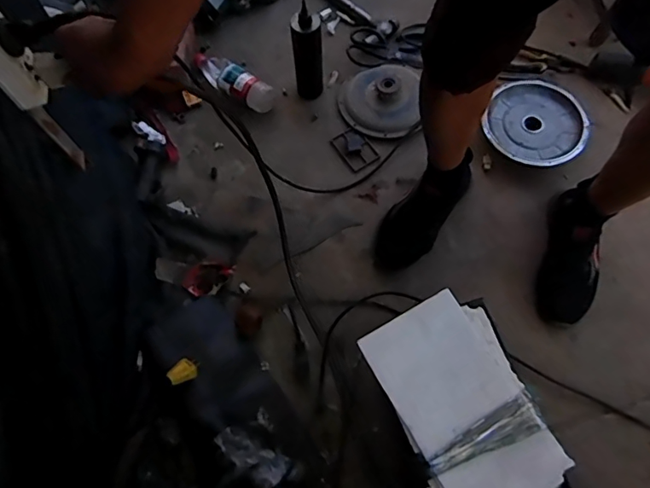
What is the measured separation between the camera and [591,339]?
0.83 m

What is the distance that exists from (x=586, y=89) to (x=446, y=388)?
74.2 cm

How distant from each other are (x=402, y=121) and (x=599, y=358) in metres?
0.57

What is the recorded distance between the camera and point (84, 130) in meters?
0.93

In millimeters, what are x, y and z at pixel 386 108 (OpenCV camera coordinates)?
(129, -283, 1015)

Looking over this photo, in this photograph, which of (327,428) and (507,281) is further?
(507,281)

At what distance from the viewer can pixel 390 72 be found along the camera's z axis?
1.05 meters

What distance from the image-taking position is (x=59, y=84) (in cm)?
50.3

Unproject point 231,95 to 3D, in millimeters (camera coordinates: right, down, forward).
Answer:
(-198, -315, 1027)

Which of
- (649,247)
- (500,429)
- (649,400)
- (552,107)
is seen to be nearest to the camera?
(500,429)

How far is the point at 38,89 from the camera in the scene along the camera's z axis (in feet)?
1.67

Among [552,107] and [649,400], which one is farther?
[552,107]

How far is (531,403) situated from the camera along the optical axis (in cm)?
67.3

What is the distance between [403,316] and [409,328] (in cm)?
1.9

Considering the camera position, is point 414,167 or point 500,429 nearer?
point 500,429

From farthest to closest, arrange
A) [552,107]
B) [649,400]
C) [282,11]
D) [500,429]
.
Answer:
[282,11] > [552,107] > [649,400] > [500,429]

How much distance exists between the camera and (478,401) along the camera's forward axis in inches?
26.74

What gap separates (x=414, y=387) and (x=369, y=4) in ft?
2.96

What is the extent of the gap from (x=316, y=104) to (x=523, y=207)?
48.4 cm

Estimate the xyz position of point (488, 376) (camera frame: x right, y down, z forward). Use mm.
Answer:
(233, 189, 693)

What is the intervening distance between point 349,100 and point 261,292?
447mm

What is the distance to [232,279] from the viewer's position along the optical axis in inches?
35.07

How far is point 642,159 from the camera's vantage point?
68.5cm
